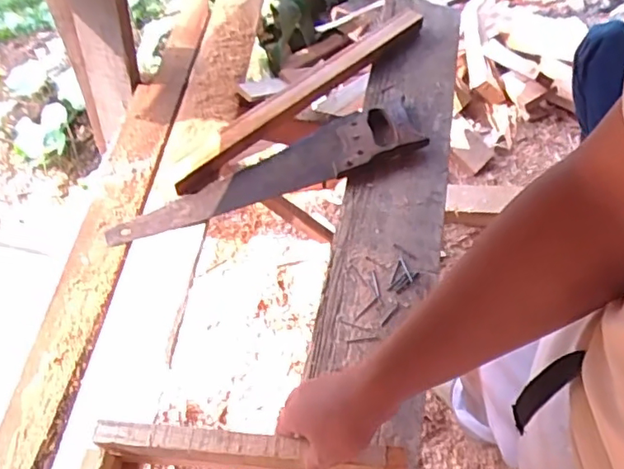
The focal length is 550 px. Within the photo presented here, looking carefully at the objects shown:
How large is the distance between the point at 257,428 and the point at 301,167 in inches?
22.02

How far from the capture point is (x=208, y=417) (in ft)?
3.552

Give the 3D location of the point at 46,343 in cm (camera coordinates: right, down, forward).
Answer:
(-32.9, 13.5, 68.7)

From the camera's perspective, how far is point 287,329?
49.08 inches

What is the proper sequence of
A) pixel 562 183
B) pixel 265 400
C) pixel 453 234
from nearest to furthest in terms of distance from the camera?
1. pixel 562 183
2. pixel 265 400
3. pixel 453 234

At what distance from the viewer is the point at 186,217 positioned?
0.803 metres

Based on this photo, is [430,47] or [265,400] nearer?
[430,47]

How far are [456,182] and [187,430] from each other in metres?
1.218

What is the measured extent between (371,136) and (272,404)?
1.964 ft

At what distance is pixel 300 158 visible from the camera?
0.865m

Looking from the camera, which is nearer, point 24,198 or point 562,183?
point 562,183

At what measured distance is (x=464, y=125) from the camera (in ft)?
5.538

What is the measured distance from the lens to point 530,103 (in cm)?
176.5

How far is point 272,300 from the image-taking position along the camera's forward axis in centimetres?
127.1

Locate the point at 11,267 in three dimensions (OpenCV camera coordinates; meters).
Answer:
(-1.150, 0.128, 2.118)

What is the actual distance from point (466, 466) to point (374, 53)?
902 millimetres

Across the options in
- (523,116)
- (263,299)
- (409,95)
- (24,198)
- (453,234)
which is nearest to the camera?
(409,95)

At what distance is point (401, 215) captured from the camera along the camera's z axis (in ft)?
2.697

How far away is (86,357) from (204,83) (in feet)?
1.674

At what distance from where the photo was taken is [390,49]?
100.4 cm

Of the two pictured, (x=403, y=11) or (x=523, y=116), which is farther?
(x=523, y=116)

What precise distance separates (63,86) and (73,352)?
6.938ft

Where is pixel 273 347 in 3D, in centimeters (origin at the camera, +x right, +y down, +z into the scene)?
(-8.5, 24.7, 121.9)
